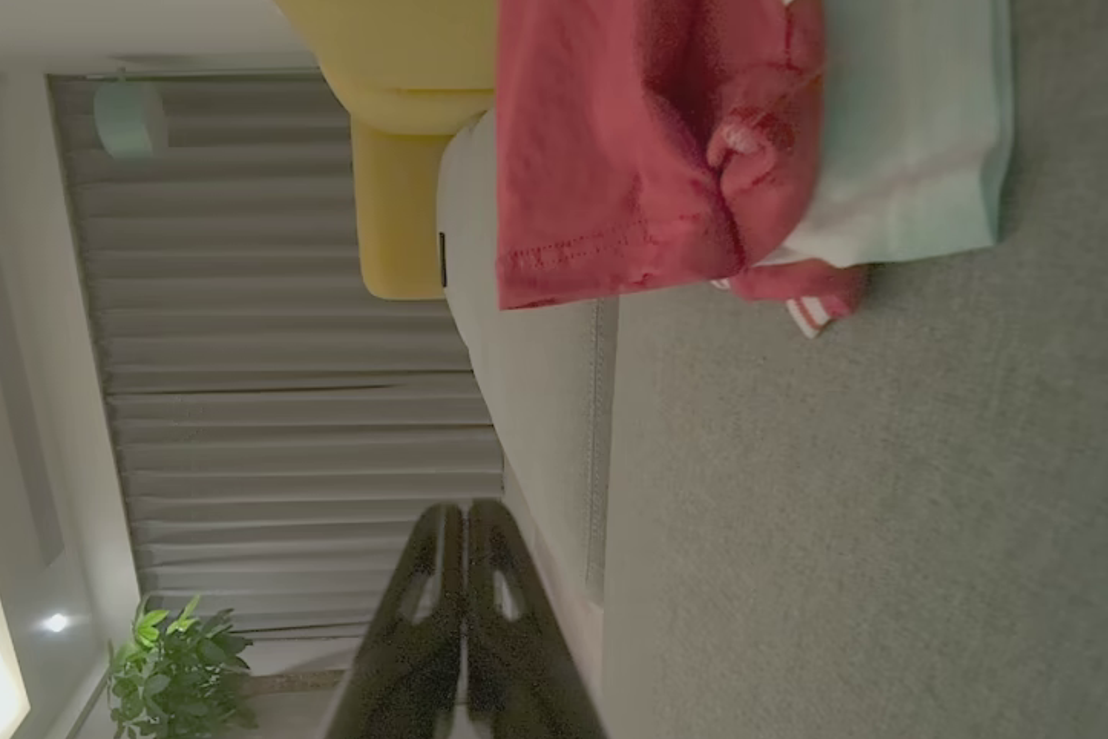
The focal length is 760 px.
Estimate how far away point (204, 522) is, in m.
4.23
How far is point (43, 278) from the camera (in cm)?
371.4
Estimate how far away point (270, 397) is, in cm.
400.8
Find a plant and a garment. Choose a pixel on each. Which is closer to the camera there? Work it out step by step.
Plant: at (181, 670), depth ≈ 355.7 cm
Garment: at (658, 49), depth ≈ 17.4 cm
Depths: 17.4 < 355.7
Closer to the camera: garment
